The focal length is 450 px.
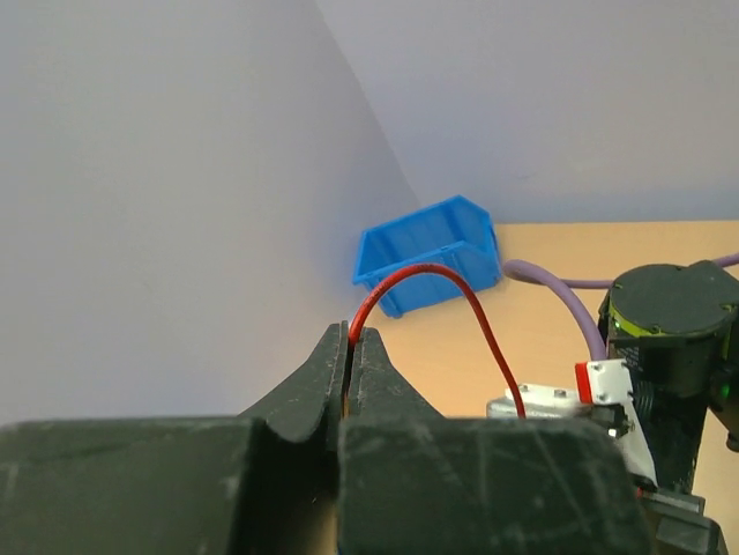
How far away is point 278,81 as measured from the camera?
734mm

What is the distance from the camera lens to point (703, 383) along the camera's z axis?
9.50 inches

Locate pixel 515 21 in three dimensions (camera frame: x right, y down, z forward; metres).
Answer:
(0.204, -0.374, 0.638)

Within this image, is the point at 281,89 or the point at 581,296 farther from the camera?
the point at 281,89

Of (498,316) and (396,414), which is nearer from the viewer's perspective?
(396,414)

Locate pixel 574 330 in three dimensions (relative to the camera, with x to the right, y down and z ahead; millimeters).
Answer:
(284, 65, 634)

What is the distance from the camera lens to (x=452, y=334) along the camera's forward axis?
2.423 feet

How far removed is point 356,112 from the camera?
86.2 centimetres

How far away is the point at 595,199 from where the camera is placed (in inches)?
30.38

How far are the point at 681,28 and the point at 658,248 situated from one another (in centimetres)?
29.0

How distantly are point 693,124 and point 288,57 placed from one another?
614mm

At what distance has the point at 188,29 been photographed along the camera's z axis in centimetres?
62.4

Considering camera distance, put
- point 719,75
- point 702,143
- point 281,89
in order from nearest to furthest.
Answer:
1. point 719,75
2. point 702,143
3. point 281,89

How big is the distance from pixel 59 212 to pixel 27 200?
0.033m

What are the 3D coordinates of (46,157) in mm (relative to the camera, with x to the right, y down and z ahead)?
(-377, -146, 517)

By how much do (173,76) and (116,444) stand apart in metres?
0.700

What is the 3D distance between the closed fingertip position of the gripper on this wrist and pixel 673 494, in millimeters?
183

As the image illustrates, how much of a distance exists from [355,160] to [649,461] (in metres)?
0.742

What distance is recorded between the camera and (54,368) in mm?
541

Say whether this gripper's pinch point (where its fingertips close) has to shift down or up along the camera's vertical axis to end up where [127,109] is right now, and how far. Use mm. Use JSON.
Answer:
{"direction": "up", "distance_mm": 241}

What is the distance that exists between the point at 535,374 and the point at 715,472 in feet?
0.711

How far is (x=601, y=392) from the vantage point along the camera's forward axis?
0.695 feet

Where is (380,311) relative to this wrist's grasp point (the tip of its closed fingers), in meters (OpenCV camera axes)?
(0.020, 0.036, 0.719)

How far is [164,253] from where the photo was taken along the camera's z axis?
0.625 m

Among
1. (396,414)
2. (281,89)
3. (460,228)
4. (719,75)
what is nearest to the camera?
(396,414)

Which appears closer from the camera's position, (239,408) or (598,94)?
(598,94)

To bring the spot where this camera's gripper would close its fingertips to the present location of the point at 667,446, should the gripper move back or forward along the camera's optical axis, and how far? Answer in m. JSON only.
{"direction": "forward", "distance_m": 0.101}
